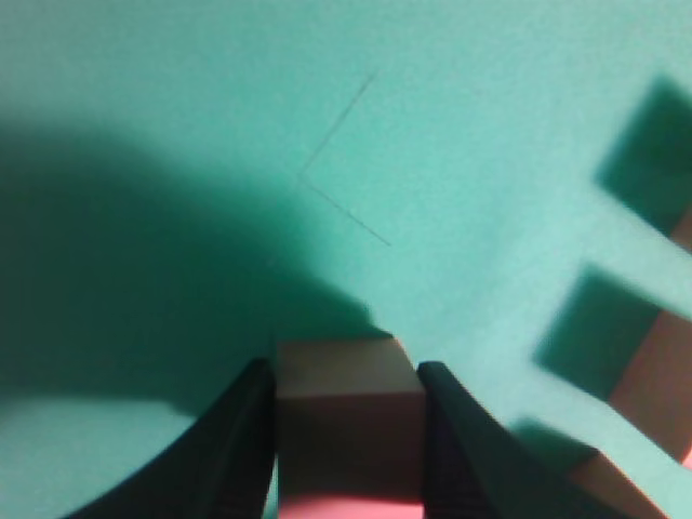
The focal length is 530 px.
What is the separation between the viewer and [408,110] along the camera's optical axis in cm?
12.8

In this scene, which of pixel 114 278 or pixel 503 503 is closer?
pixel 503 503

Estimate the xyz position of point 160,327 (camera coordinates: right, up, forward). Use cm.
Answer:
(-4.6, -2.1, 13.0)

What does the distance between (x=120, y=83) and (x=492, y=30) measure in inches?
3.44

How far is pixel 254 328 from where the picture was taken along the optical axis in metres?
0.133

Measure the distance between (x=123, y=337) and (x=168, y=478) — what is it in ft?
0.214

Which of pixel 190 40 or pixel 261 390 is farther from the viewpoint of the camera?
pixel 190 40

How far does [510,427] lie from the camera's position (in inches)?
5.75

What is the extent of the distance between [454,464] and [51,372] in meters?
0.098

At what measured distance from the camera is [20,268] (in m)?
0.124

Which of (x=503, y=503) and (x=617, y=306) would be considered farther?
(x=617, y=306)

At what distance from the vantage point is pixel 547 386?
145mm

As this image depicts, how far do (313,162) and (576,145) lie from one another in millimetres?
66

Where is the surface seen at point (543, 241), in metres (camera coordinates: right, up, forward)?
(0.050, 0.000, 0.138)

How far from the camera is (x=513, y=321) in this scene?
14.1cm

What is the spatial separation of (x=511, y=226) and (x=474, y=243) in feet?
0.035

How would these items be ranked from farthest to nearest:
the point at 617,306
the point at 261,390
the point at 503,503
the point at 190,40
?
the point at 617,306
the point at 190,40
the point at 261,390
the point at 503,503

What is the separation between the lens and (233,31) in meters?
0.121

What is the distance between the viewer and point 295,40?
0.404ft

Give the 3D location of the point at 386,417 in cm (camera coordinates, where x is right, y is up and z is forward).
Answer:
(0.7, -3.4, 10.3)

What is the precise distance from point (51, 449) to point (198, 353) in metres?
0.043

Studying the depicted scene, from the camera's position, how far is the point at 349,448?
0.104 meters

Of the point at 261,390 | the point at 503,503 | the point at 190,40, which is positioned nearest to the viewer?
the point at 503,503
